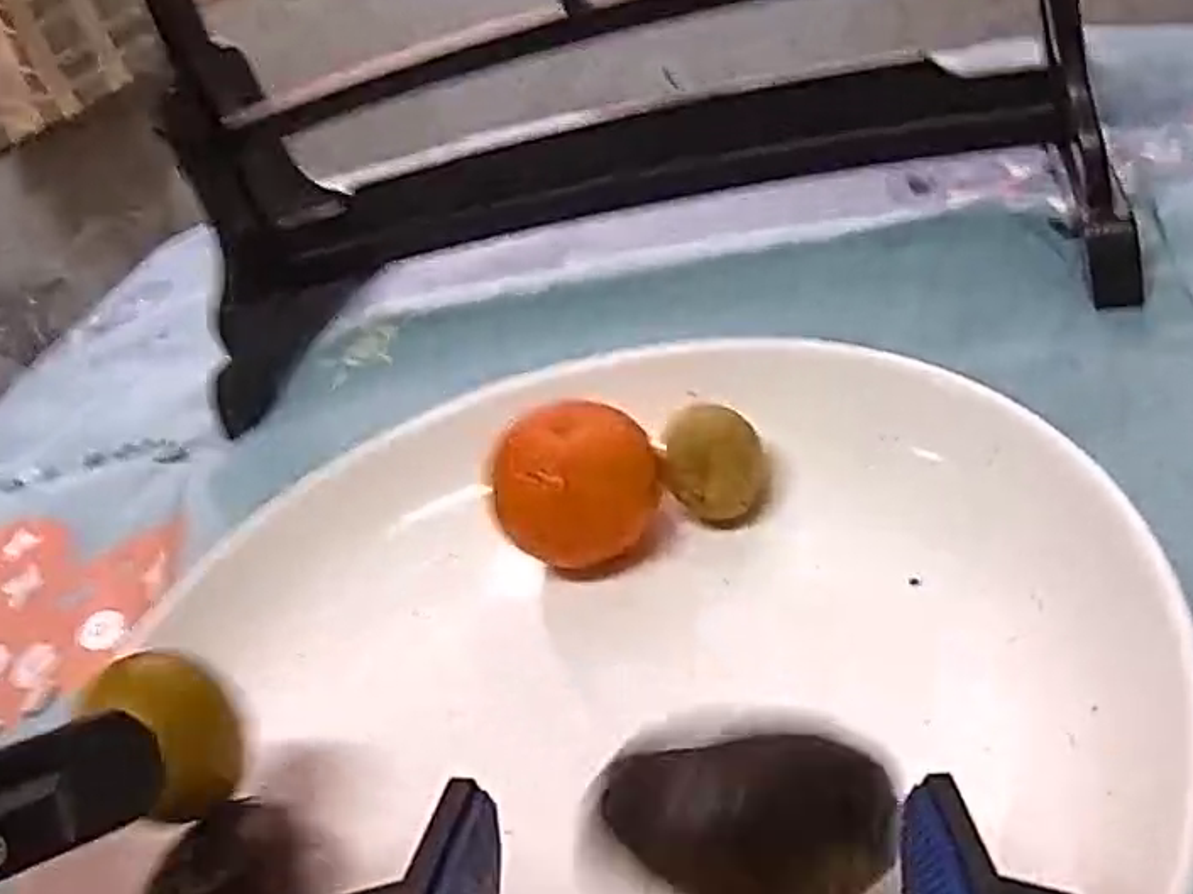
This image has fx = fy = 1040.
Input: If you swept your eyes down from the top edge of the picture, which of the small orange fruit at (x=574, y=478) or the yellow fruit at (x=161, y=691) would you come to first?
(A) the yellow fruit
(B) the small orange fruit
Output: B
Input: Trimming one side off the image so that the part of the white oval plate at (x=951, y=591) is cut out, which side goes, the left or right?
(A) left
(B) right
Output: B
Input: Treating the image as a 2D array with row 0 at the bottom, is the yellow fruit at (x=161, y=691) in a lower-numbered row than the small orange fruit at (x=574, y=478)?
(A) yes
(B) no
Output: A
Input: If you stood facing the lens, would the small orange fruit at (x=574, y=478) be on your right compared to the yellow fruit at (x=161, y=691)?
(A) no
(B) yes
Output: A
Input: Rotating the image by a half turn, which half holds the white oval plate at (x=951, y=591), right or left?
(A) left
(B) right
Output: A
